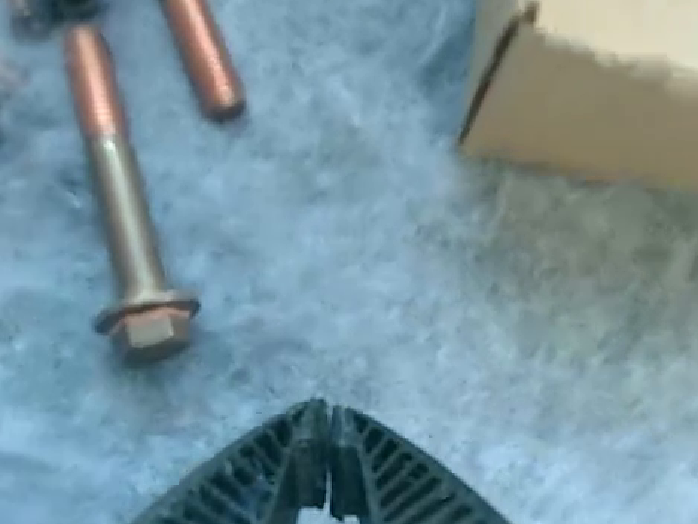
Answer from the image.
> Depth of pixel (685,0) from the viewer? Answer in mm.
162mm.
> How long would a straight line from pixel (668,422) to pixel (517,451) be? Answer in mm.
34mm.
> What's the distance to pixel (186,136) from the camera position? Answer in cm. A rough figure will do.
15cm.
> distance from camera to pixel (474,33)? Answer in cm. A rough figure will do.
16cm.
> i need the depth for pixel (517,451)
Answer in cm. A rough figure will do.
14cm.
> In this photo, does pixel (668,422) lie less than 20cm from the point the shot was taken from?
Yes.
